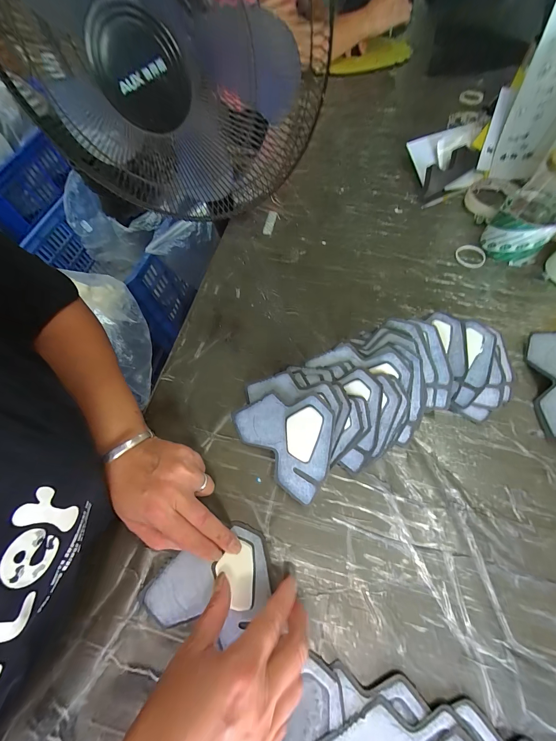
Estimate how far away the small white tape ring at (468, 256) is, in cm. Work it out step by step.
Endpoints: (454, 256), (486, 256)
Physical span ≈ 4.9 cm
Span in pixels = 486 - 454 = 32 px
Focal length ≈ 280 px
Depth = focal length · physical span / span in pixels = 280 · 4.9 / 32 = 42.9 cm
